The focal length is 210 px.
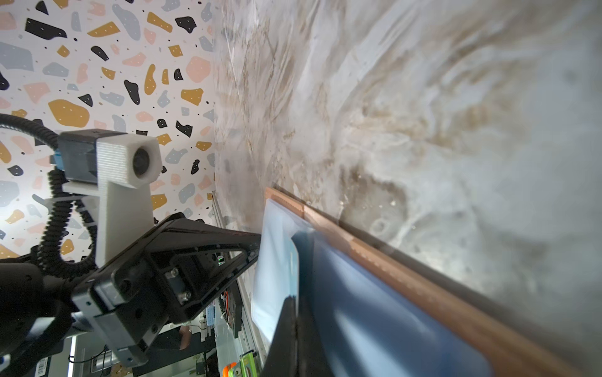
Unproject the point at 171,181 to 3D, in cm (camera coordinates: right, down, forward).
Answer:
(-35.4, -1.3, 59.5)

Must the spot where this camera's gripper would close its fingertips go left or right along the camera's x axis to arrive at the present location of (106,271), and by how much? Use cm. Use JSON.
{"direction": "left", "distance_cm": 11.6}

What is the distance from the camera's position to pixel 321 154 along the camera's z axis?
0.105 metres

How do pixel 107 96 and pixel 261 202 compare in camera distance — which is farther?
pixel 107 96

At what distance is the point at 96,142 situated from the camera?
5.17 inches

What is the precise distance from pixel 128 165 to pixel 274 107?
10.3cm

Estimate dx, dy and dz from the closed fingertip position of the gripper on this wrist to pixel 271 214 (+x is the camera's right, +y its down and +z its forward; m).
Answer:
(-0.017, -0.032, 0.057)

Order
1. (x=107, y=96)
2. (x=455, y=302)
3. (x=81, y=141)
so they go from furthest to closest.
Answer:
(x=107, y=96) > (x=81, y=141) > (x=455, y=302)

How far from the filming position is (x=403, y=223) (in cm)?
6.6

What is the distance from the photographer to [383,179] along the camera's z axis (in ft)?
0.236

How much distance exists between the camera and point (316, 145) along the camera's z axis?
0.357 ft

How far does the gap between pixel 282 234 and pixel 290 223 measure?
0.56 inches

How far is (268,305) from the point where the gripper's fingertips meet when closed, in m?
0.063

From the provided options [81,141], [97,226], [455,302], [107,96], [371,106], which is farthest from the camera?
[107,96]

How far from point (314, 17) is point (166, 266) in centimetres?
17.4

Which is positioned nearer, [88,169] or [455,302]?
[455,302]

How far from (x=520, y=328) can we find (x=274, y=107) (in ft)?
0.510

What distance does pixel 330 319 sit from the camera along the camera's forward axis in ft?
0.300

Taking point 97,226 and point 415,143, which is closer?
point 415,143

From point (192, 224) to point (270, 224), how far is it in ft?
0.238

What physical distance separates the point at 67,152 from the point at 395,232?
0.628ft

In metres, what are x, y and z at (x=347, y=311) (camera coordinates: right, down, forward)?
(0.020, 0.046, 0.083)

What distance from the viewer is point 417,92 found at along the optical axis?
0.198ft

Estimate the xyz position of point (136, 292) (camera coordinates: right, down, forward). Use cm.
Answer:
(-10.3, 6.4, 13.5)

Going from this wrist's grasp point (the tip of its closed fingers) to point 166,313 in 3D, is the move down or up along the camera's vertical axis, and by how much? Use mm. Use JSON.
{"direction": "down", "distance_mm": 40}

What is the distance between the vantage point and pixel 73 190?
137 mm

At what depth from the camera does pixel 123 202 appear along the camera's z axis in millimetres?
151
